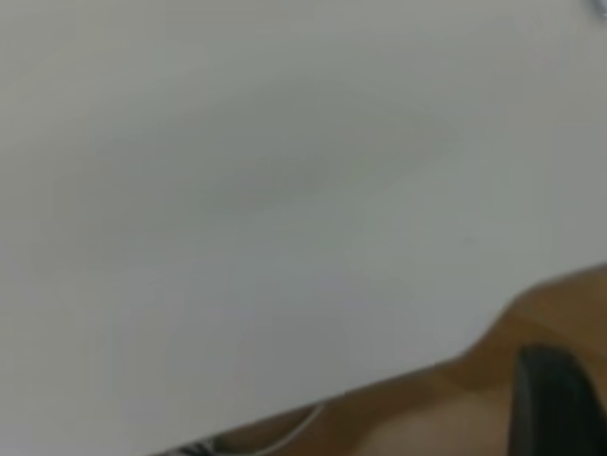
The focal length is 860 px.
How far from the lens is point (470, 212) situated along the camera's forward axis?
44.7 centimetres

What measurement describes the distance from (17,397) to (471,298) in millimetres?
228

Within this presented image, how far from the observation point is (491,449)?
120.0cm

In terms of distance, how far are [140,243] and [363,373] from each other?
5.27 inches

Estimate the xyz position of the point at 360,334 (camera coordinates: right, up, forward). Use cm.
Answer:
(2.9, -5.3, 42.8)

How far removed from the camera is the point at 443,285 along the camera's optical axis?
43.4 cm

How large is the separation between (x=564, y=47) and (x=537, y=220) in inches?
4.15

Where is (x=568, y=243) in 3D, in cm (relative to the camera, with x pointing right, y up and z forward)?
(13.7, -0.8, 43.9)

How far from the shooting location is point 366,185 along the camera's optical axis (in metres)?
0.455

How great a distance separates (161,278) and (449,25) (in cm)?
21.2

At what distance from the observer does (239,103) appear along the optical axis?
47.4cm

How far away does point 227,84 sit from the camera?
47.8cm

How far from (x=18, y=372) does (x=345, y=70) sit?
0.756 ft

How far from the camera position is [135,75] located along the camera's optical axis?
48.2 cm

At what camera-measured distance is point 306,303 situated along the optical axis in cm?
43.6

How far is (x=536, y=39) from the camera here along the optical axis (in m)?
0.476

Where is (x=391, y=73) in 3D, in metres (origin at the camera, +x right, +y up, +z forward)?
(0.049, 0.086, 0.475)

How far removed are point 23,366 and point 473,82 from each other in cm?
27.7
